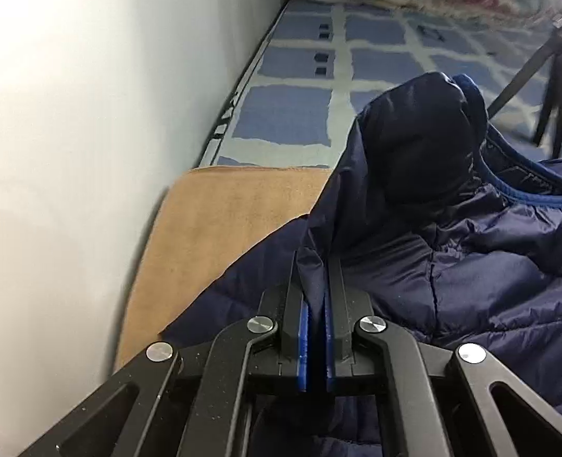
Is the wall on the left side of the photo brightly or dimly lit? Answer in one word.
Brightly
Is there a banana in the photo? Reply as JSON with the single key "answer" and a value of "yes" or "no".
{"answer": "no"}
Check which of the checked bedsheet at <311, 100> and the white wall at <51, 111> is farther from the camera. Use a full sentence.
Of the checked bedsheet at <311, 100> and the white wall at <51, 111>, the one farther from the camera is the checked bedsheet.
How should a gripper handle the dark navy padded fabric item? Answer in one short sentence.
Pinch a thick fold firmly and lift it slowly so the fabric doesn't slip or snag.
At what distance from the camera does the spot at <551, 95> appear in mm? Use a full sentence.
The spot at <551, 95> lies at roughly 246 mm from the camera.
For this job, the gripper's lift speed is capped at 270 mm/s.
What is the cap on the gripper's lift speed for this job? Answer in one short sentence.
The lift speed is capped at 270 mm/s.
